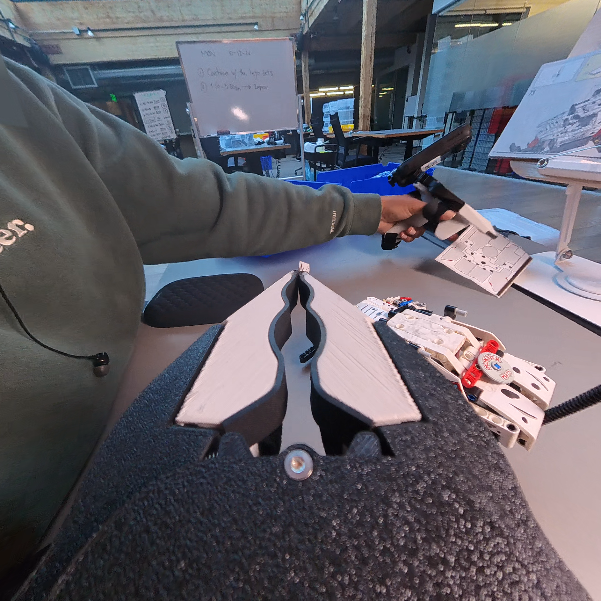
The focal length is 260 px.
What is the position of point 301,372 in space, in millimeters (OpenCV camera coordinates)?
(1, 83, 293)

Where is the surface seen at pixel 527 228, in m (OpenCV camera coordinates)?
(1.021, -0.322, 1.152)

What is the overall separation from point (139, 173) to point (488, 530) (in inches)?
16.50

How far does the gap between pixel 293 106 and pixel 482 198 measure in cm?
249.9

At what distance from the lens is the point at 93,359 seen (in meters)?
0.271

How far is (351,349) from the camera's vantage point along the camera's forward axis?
8.5cm

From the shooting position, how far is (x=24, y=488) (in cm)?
18.9

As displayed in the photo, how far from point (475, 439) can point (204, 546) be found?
0.060 m

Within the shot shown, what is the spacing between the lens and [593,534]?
0.538 ft

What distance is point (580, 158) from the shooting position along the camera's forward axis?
31.9 centimetres

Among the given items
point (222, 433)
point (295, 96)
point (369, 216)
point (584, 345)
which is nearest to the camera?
point (222, 433)

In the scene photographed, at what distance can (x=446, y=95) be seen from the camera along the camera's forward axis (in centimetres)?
468.5

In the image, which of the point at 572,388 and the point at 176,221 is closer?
the point at 572,388

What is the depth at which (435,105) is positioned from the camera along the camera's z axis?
498.1cm

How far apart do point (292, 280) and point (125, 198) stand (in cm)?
32.4

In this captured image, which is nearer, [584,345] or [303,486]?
[303,486]

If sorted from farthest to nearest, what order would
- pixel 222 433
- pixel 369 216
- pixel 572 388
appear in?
1. pixel 369 216
2. pixel 572 388
3. pixel 222 433

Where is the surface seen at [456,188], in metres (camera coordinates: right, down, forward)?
(2.223, -1.596, 3.647)

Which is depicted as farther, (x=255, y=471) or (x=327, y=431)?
(x=327, y=431)

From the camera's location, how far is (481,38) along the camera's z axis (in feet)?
12.839

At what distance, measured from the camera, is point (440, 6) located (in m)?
4.361

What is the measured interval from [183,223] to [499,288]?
18.81 inches

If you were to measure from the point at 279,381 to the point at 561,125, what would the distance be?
517 millimetres
